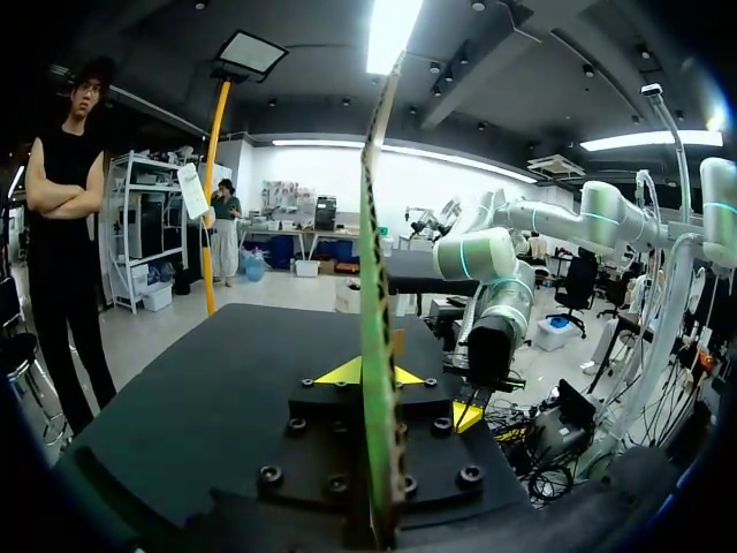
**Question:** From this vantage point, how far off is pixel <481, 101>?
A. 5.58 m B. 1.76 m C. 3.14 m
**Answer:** C. 3.14 m

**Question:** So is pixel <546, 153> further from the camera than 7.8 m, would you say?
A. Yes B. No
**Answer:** B. No

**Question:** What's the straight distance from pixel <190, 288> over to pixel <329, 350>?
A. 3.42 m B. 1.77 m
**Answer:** A. 3.42 m

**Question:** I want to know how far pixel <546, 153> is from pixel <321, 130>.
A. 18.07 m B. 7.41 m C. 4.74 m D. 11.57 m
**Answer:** C. 4.74 m

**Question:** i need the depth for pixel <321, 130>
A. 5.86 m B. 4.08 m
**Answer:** B. 4.08 m

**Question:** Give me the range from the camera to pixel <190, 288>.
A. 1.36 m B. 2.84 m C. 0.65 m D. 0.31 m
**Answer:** B. 2.84 m

